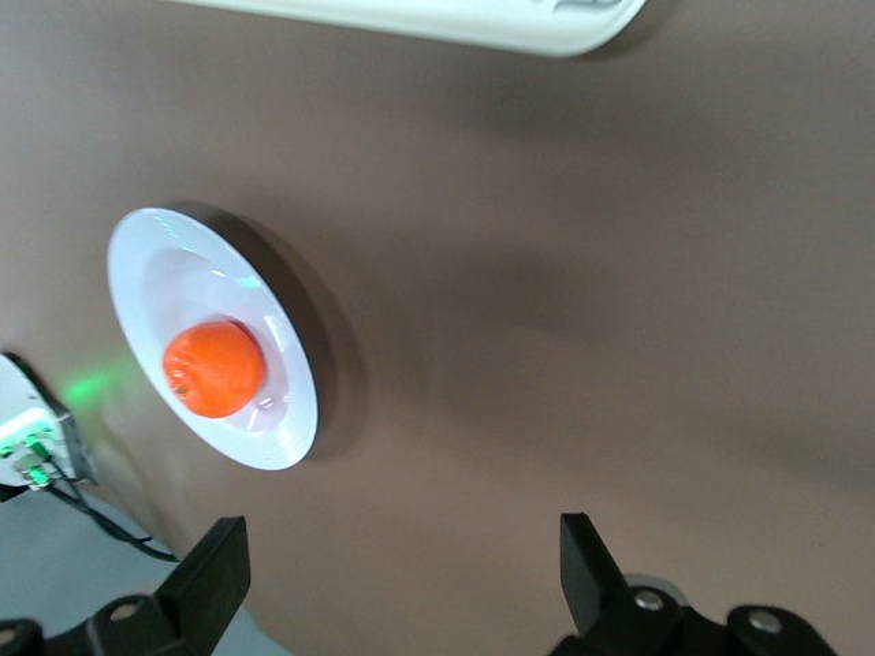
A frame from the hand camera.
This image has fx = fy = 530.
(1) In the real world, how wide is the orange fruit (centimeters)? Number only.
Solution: 6.9
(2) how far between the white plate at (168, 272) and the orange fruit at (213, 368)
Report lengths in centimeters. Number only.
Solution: 9.1
